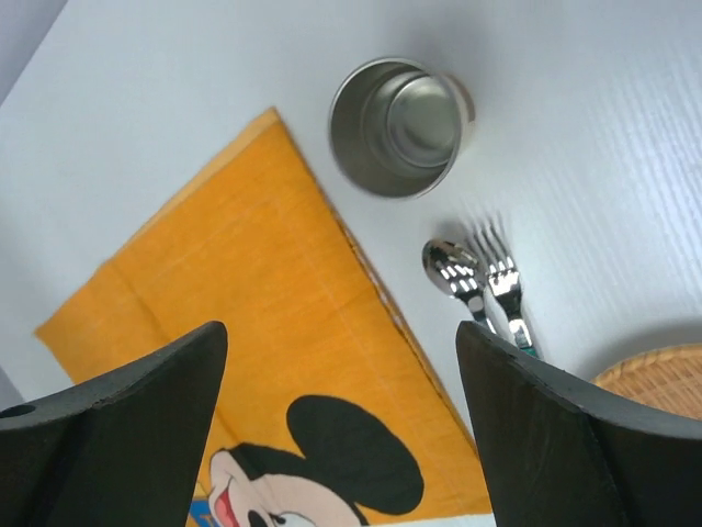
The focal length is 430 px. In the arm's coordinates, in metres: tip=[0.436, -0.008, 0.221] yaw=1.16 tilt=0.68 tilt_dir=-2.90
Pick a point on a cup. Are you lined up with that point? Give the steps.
Cup: at (400, 118)
Going straight down, the gripper lands at: (460, 211)
Error right in the image ~ -0.048 m
Error up in the image ~ 0.065 m
Image right, in the arm's axes = (cos(yaw), sin(yaw)) = (cos(1.16), sin(1.16)) = (0.399, 0.917)
Image up, in the arm's axes = (-sin(yaw), cos(yaw)) = (-0.917, 0.399)
Move = error right * image right + error up * image up = -0.048 * (0.399, 0.917) + 0.065 * (-0.917, 0.399) = (-0.079, -0.018) m
Target = tip + move = (0.436, -0.008) + (-0.079, -0.018) = (0.357, -0.026) m
Distance to move = sqrt((-0.079)**2 + (-0.018)**2) = 0.081 m
Lined up (within 0.02 m)? 0.081 >= 0.02, so no
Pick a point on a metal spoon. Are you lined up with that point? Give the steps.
Metal spoon: at (452, 266)
Going straight down, the gripper lands at: (460, 211)
Error right in the image ~ 0.001 m
Error up in the image ~ -0.037 m
Image right, in the arm's axes = (cos(yaw), sin(yaw)) = (cos(1.16), sin(1.16)) = (0.399, 0.917)
Image up, in the arm's axes = (-sin(yaw), cos(yaw)) = (-0.917, 0.399)
Move = error right * image right + error up * image up = 0.001 * (0.399, 0.917) + (-0.037) * (-0.917, 0.399) = (0.034, -0.014) m
Target = tip + move = (0.436, -0.008) + (0.034, -0.014) = (0.470, -0.022) m
Distance to move = sqrt(0.034**2 + (-0.014)**2) = 0.037 m
Lined up (within 0.02 m)? 0.037 >= 0.02, so no
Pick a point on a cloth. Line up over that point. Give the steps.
Cloth: at (337, 433)
Going straight down, the gripper lands at: (460, 211)
Error right in the image ~ -0.105 m
Error up in the image ~ -0.249 m
Image right, in the arm's axes = (cos(yaw), sin(yaw)) = (cos(1.16), sin(1.16)) = (0.399, 0.917)
Image up, in the arm's axes = (-sin(yaw), cos(yaw)) = (-0.917, 0.399)
Move = error right * image right + error up * image up = -0.105 * (0.399, 0.917) + (-0.249) * (-0.917, 0.399) = (0.186, -0.196) m
Target = tip + move = (0.436, -0.008) + (0.186, -0.196) = (0.622, -0.204) m
Distance to move = sqrt(0.186**2 + (-0.196)**2) = 0.270 m
Lined up before the move (within 0.02 m)? 0.270 >= 0.02, so no
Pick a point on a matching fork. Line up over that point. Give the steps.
Matching fork: at (502, 275)
Going straight down, the gripper lands at: (460, 211)
Error right in the image ~ 0.034 m
Error up in the image ~ -0.044 m
Image right, in the arm's axes = (cos(yaw), sin(yaw)) = (cos(1.16), sin(1.16)) = (0.399, 0.917)
Image up, in the arm's axes = (-sin(yaw), cos(yaw)) = (-0.917, 0.399)
Move = error right * image right + error up * image up = 0.034 * (0.399, 0.917) + (-0.044) * (-0.917, 0.399) = (0.054, 0.014) m
Target = tip + move = (0.436, -0.008) + (0.054, 0.014) = (0.490, 0.006) m
Distance to move = sqrt(0.054**2 + 0.014**2) = 0.056 m
Lined up before the move (within 0.02 m)? 0.056 >= 0.02, so no
